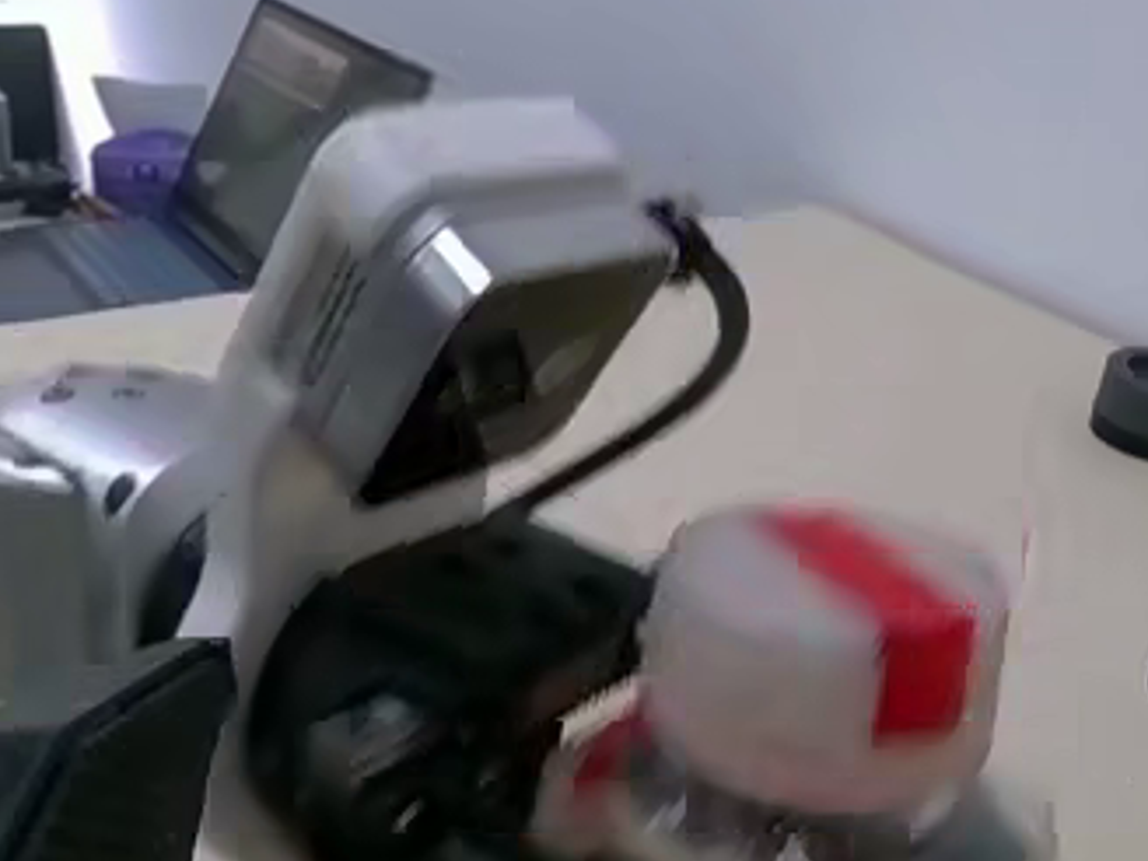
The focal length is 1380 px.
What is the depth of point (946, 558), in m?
0.153
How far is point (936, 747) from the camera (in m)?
0.144
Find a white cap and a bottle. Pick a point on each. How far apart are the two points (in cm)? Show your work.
White cap: pixel (820, 638), depth ~ 14.0 cm
Bottle: pixel (796, 778), depth ~ 14.6 cm
Difference in the image plane ~ 1.5 cm
Depth difference = 14.6 - 14.0 = 0.6 cm
Straight-line distance = sqrt(difference in the image plane**2 + depth difference**2) = sqrt(1.5**2 + 0.6**2) = 1.6 cm
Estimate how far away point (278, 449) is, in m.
0.181
